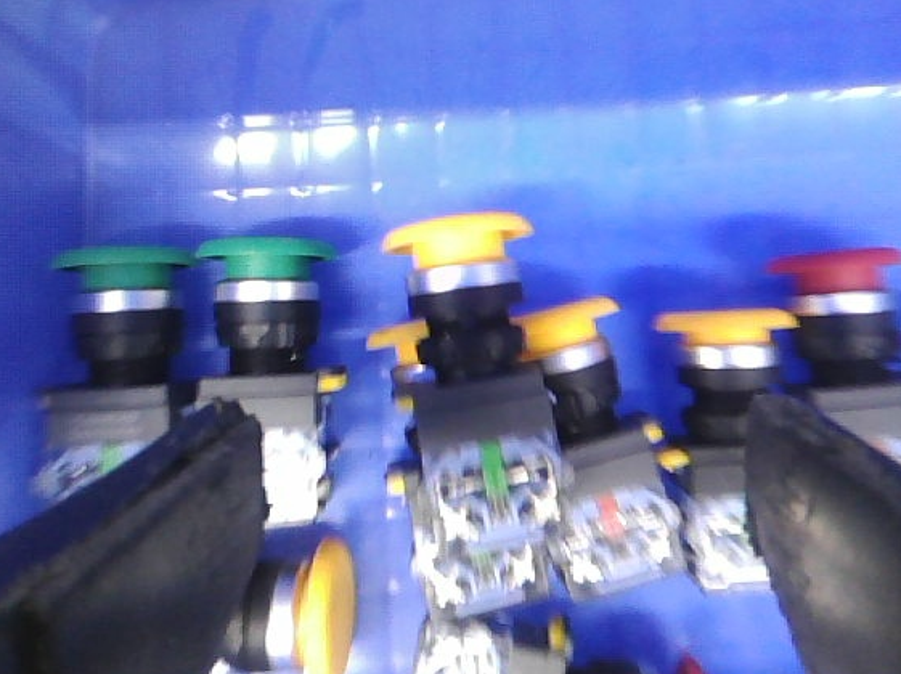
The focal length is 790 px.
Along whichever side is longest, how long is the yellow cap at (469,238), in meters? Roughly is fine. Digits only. 0.04
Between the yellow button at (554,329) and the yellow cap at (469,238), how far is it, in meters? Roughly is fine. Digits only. 0.04
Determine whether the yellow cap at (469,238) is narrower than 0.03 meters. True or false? True
